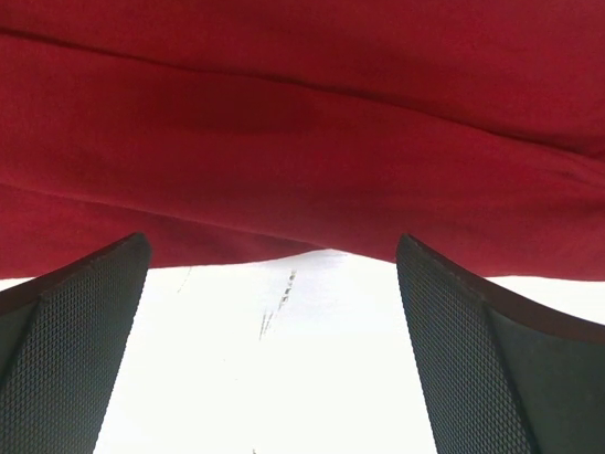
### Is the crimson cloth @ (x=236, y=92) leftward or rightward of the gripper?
left

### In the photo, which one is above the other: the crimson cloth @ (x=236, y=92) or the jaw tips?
the crimson cloth @ (x=236, y=92)

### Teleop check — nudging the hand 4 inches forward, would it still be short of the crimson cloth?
no

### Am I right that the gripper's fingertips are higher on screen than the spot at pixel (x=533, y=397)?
yes

